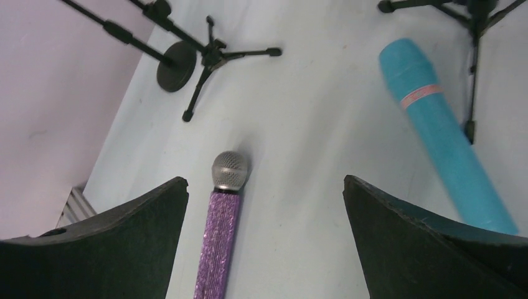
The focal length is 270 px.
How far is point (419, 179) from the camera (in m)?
0.269
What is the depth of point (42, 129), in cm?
60.9
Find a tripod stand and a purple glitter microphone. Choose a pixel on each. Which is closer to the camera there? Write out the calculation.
Tripod stand: pixel (479, 22), depth ≈ 24.5 cm
Purple glitter microphone: pixel (230, 164), depth ≈ 35.7 cm
Depths: 24.5 < 35.7
Closer to the camera: tripod stand
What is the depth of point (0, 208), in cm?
60.3
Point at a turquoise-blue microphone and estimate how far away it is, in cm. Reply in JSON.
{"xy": [411, 80], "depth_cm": 25.5}
